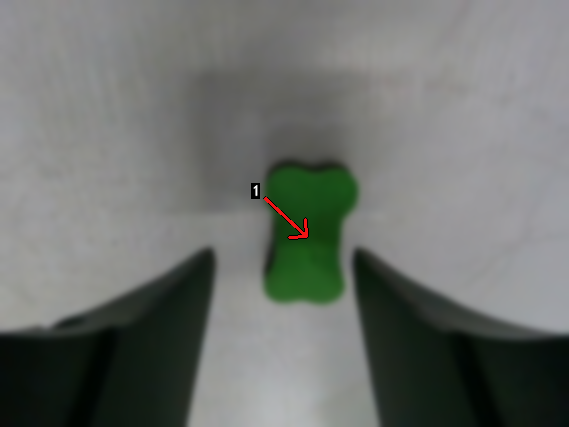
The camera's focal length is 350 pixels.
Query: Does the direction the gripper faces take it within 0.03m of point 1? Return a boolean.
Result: true
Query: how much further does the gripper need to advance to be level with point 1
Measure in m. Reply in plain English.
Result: About 0.014m along the axis.
